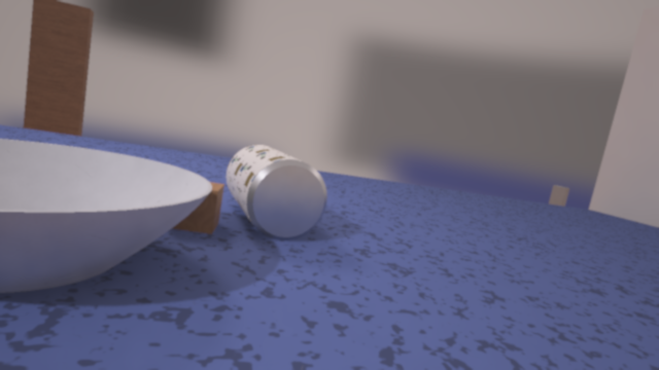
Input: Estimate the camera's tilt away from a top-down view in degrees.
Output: Approximately 82°
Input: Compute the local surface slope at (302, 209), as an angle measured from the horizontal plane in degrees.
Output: Approximately 90°
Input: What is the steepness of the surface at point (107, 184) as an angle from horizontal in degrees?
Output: Approximately 47°
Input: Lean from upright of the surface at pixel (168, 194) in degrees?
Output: Approximately 41°
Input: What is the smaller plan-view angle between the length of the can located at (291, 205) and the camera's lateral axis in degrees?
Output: Approximately 68°
